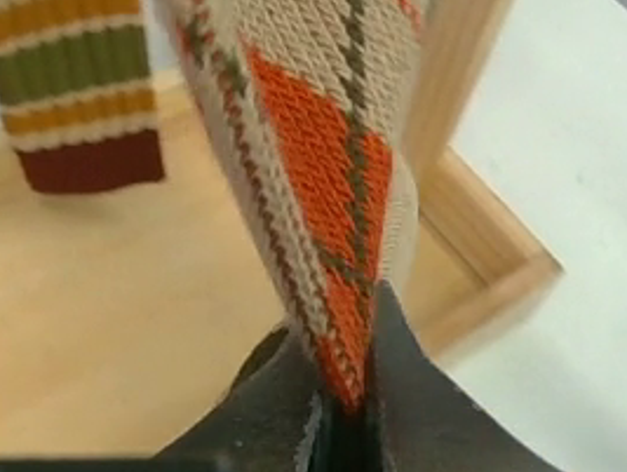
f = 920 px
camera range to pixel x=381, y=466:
0.08 m
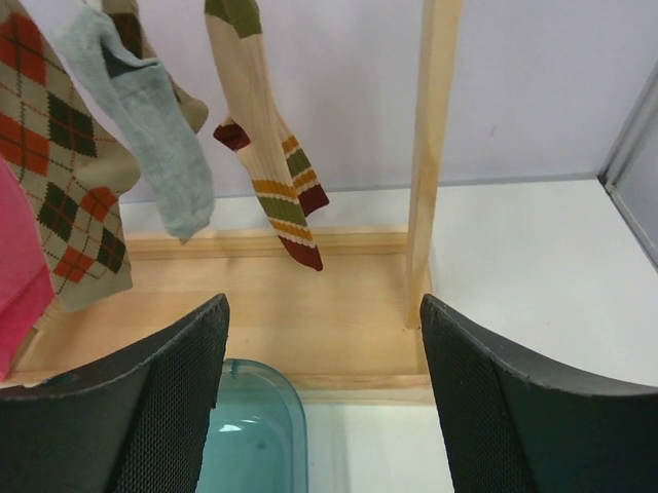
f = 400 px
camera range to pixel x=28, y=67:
0.26 m
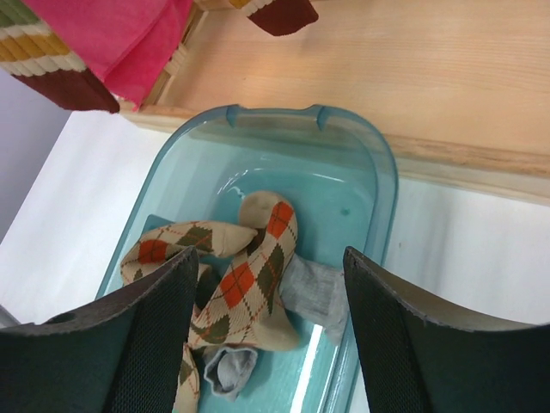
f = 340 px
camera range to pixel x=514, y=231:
0.26 m
